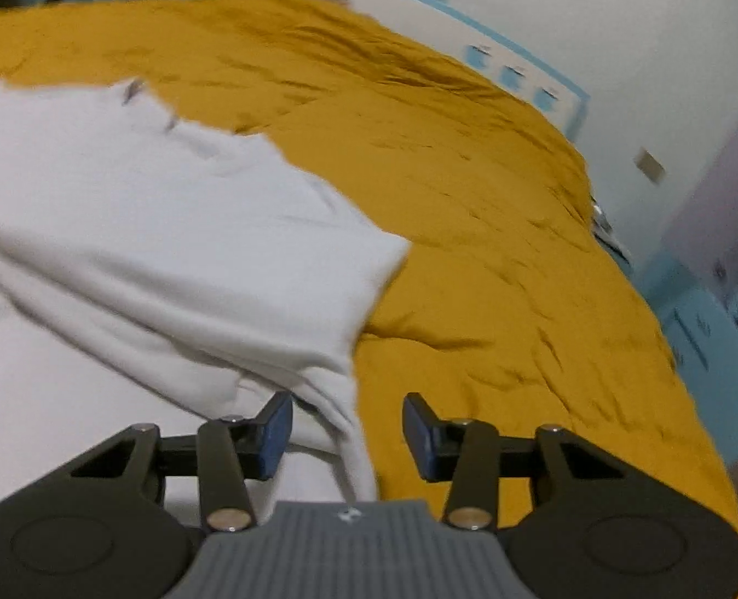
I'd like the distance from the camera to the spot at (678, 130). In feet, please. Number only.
4.3
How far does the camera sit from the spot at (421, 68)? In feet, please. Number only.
4.0
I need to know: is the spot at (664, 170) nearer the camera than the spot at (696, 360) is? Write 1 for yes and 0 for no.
0
